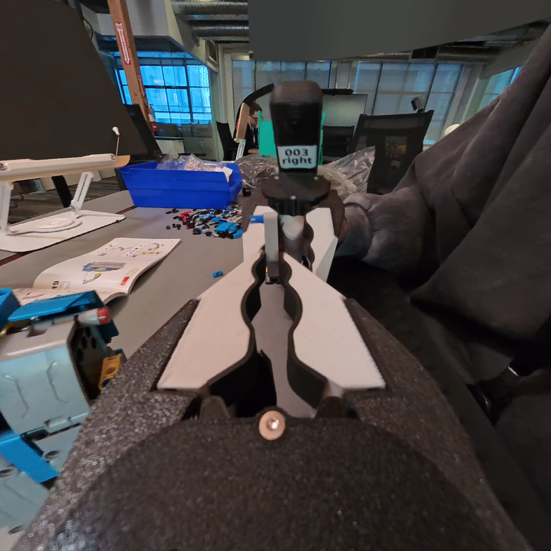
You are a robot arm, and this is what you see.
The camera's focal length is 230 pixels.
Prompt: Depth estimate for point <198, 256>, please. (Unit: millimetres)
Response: Somewhere near 407 millimeters.

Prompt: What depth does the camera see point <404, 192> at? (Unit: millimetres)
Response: That's 334 millimeters.

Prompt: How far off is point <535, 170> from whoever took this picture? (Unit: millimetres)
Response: Maybe 181 millimeters.

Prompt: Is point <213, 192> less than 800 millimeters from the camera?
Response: Yes.

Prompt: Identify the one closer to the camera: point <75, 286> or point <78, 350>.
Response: Point <78, 350> is closer to the camera.

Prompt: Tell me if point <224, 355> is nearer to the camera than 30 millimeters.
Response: No.

